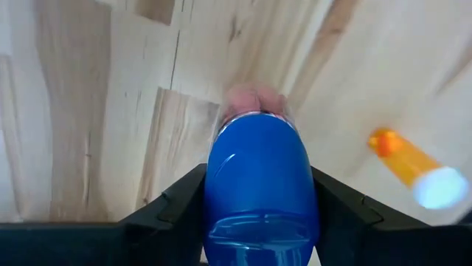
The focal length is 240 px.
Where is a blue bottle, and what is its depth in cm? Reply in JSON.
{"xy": [261, 207], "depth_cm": 7.2}
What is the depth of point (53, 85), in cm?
15.4
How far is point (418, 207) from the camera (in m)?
0.23
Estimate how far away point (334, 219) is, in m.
0.07
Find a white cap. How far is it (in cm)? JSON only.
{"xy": [441, 187], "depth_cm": 13.8}
